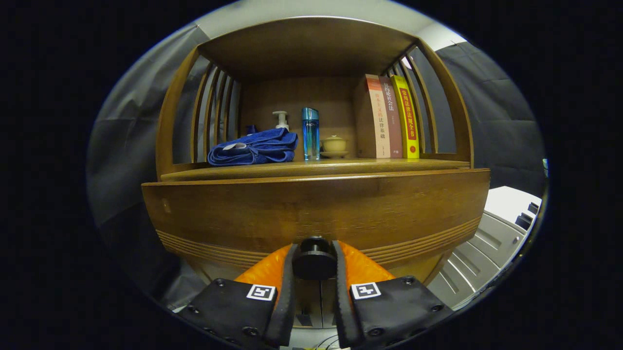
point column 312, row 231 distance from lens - 16 centimetres.
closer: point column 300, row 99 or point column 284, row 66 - Point column 284, row 66.
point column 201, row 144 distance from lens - 32 centimetres.
